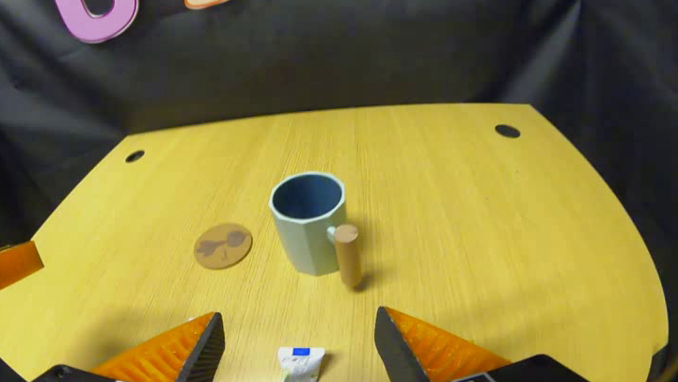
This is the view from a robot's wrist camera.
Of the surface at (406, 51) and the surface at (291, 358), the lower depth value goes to the surface at (291, 358).
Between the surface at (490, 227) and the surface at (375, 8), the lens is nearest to the surface at (490, 227).
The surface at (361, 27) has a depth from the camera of 21 inches.
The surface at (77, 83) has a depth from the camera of 19 inches.
